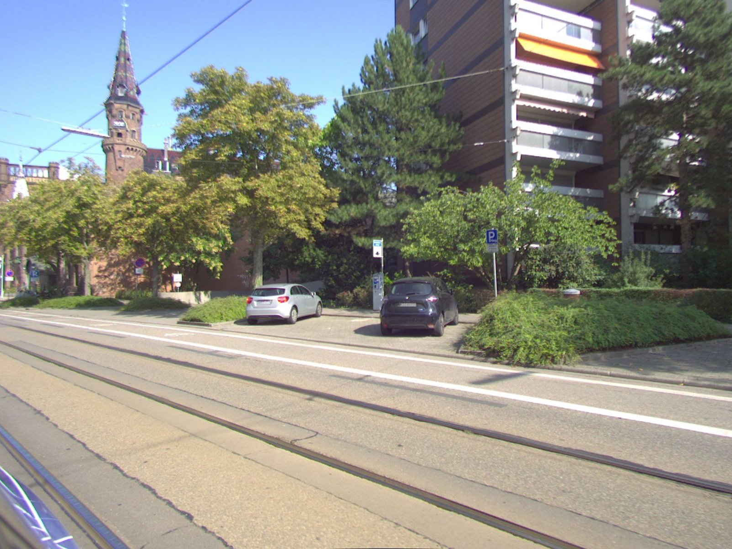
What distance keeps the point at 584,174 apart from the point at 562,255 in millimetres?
7676

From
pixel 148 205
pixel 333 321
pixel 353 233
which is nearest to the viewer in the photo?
pixel 333 321

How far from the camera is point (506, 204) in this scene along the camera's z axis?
56.3ft

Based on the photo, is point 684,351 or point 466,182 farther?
point 466,182

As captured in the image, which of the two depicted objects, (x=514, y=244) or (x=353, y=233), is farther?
(x=353, y=233)

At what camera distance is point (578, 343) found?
8.26 m

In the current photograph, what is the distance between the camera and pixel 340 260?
23406mm

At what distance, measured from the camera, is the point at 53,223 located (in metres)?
34.2

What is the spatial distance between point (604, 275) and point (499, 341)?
12.2 m

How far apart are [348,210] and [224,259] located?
92.1ft

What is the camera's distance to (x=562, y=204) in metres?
15.9

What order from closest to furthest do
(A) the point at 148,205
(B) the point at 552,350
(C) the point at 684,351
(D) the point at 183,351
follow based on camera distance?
1. (B) the point at 552,350
2. (C) the point at 684,351
3. (D) the point at 183,351
4. (A) the point at 148,205

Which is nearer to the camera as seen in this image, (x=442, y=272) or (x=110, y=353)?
(x=110, y=353)

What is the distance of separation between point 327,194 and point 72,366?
48.5 feet

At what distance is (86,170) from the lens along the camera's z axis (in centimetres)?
3814

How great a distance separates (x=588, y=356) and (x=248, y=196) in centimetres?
1635

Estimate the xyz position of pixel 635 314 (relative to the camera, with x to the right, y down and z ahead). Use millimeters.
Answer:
(5363, 770, 8837)

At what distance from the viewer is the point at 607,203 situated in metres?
22.0

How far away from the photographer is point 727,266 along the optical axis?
17.1 metres

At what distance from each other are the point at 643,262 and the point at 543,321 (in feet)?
31.6

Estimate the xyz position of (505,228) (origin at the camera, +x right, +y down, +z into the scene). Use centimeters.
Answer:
(571, -181, 1839)

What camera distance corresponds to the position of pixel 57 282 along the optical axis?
5109 centimetres

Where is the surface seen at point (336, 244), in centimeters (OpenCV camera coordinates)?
(-157, -157, 2464)
